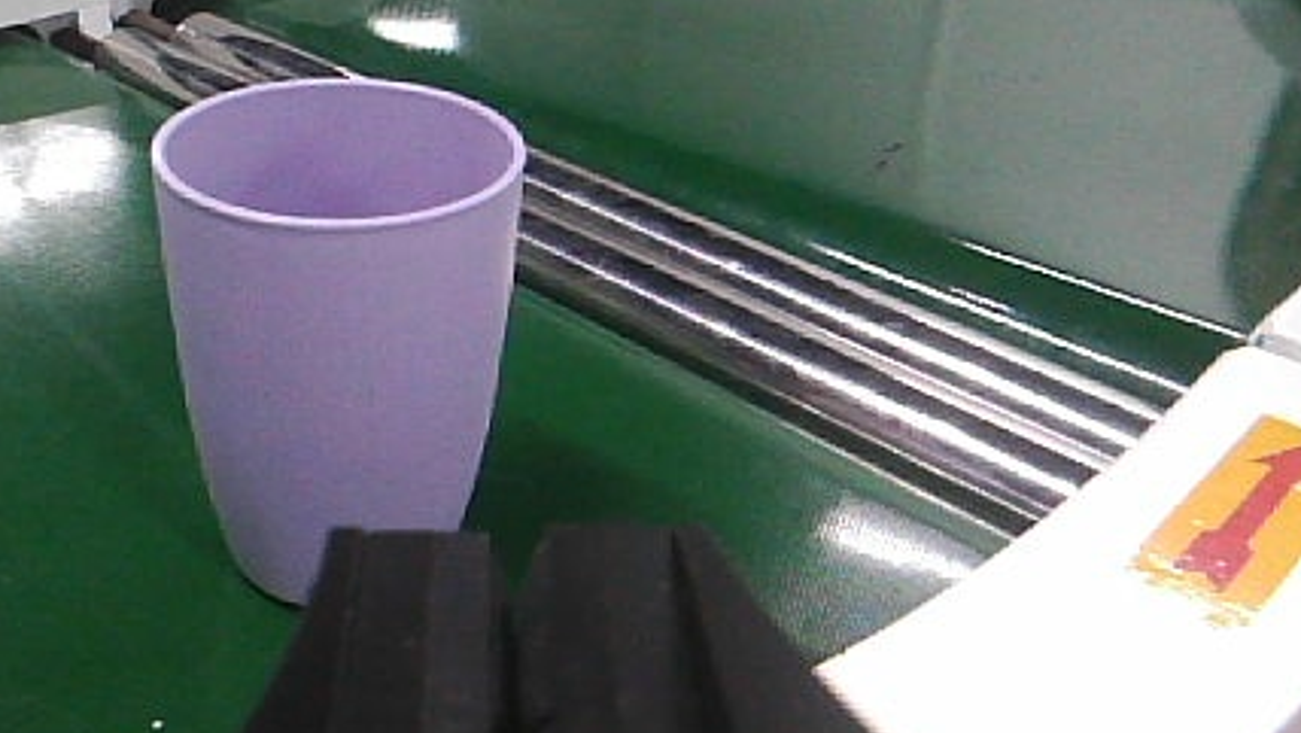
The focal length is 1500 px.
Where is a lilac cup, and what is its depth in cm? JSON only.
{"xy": [341, 326], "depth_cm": 28.3}
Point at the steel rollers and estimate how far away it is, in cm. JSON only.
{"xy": [813, 320], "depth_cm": 45.8}
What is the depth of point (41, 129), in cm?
56.6
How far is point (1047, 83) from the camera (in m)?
0.636
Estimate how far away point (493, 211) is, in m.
0.293
